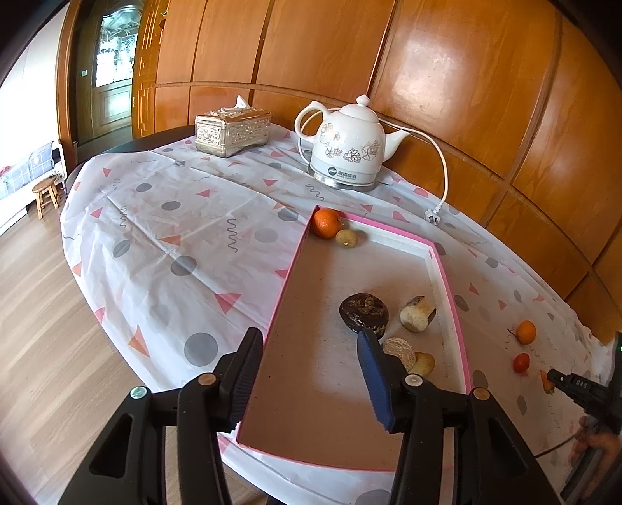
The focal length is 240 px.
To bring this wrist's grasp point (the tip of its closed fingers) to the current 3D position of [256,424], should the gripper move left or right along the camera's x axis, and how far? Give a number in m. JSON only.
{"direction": "left", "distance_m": 0.037}

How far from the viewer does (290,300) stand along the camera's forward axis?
23.0 cm

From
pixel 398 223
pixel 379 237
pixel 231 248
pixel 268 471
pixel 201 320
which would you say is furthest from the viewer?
pixel 398 223

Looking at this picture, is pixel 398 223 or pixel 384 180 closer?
pixel 398 223

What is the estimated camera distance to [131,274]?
208 mm

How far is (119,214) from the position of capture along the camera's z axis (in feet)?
0.876

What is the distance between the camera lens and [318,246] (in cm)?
29.5

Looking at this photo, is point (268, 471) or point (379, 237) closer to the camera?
point (268, 471)

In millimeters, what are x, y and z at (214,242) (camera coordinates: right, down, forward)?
(-113, -33, 269)

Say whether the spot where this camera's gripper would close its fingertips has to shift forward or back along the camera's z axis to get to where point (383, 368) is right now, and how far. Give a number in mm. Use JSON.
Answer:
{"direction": "back", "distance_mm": 50}

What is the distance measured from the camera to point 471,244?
0.425 metres

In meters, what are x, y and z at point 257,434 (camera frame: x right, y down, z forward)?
(-0.037, 0.116, 0.136)

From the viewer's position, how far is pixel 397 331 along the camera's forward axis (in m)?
0.228

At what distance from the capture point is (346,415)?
159mm

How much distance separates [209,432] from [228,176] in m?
0.431

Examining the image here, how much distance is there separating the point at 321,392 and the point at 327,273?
13.4cm

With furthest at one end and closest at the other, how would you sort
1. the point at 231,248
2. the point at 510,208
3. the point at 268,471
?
the point at 510,208 → the point at 231,248 → the point at 268,471

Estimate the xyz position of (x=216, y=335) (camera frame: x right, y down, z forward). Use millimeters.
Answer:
(-79, 56, 188)

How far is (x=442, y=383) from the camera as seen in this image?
19.0cm

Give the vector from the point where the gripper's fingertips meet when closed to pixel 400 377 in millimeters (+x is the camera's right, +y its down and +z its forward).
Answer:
(33, 4, -55)

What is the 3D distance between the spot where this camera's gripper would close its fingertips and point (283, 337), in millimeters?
76

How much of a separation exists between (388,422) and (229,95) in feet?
2.951

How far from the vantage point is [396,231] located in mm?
321

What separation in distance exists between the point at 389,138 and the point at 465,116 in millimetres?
198

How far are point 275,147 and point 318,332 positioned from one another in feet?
1.664

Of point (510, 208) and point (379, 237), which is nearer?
point (379, 237)

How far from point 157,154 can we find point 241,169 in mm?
251
